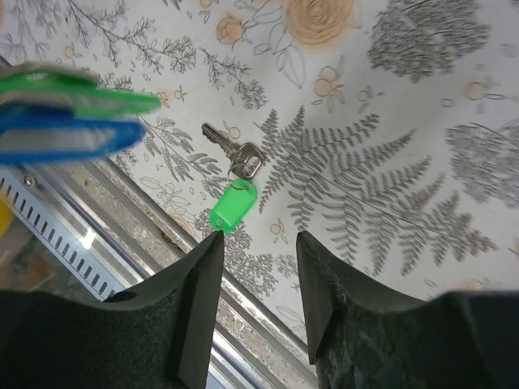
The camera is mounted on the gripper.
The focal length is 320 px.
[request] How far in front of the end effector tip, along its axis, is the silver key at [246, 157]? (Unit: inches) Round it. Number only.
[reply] 3
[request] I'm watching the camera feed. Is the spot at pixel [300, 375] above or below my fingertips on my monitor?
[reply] below
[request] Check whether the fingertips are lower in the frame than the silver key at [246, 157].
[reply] yes
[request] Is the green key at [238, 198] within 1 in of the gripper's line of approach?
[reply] no
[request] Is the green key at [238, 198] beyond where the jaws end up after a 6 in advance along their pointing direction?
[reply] no
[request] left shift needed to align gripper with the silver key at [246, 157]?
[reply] yes
